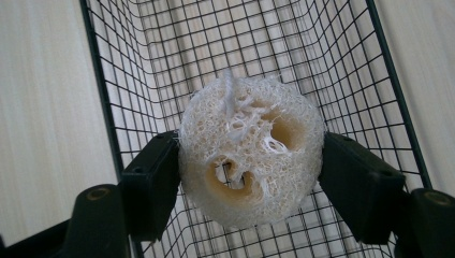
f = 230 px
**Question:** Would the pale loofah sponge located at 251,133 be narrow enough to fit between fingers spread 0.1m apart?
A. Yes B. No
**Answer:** A. Yes

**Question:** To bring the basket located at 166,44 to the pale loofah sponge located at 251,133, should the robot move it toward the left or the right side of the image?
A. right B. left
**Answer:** A. right

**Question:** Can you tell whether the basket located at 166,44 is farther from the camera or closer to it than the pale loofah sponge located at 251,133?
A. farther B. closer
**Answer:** A. farther

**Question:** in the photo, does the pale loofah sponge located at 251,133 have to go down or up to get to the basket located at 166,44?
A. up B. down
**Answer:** A. up

